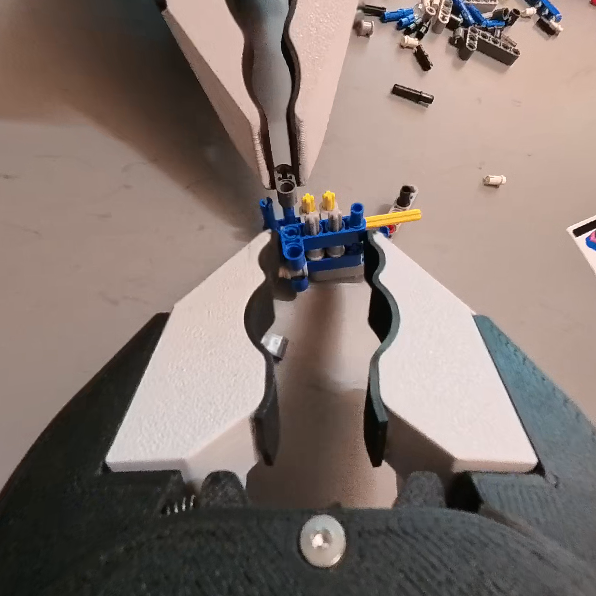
(1) between the spot at 295,507 and the spot at 167,173 which is further from camera
Reply in plain English.
Solution: Farther: the spot at 167,173
(2) between the spot at 557,295 and the spot at 534,21 which is further from camera
Reply in plain English.
Solution: Farther: the spot at 534,21
(3) between the spot at 453,178 and the spot at 238,441 which is further from camera
Reply in plain English.
Solution: Farther: the spot at 453,178
(4) depth from camera for the spot at 414,406
Reply in plain English.
Solution: 7.2 cm.
(5) Estimate the true distance between the spot at 557,295 and the spot at 167,173. Reply in plain English.
Solution: Estimated: 19.9 cm.
(6) How far would I have to move to get from the spot at 238,441 to the spot at 453,178 in a straight line? Reply in plain English.
Solution: I'd say 18.5 cm.
(7) What's the as-the-crow-flies distance from the spot at 534,21 to the spot at 414,406? Reply in plain English.
Solution: About 33.9 cm.
